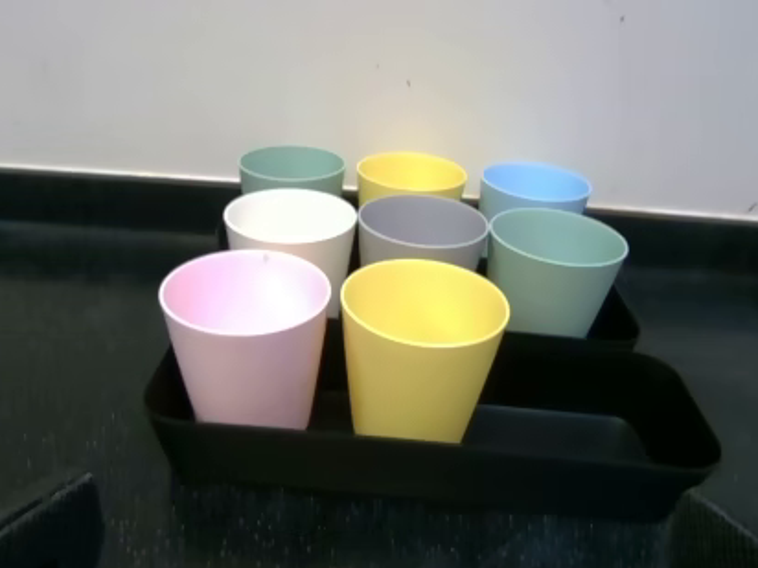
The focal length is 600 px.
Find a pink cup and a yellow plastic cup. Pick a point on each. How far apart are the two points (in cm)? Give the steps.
Pink cup: pixel (245, 296), depth ≈ 29.4 cm
Yellow plastic cup: pixel (425, 311), depth ≈ 30.3 cm
Gap in the image plane ≈ 9.0 cm
Depth gap = 30.3 - 29.4 = 0.9 cm
Distance = √(gap in the image plane² + depth gap²) = √(9.0² + 0.9²) = 9.0 cm
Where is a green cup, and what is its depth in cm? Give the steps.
Position in the image: (319, 164)
Edges: (239, 169), (342, 171)
Size in the image = √((342 - 239)² + (171 - 169)²) = 103 px
True size ≈ 7.6 cm
Depth = focal length · true size / size in the image = 600 · 7.6 / 103 = 44.3 cm
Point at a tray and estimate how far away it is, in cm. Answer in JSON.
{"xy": [593, 412], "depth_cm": 34.4}
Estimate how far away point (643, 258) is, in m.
0.484
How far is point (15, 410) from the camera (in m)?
0.329
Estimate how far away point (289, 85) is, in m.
0.460
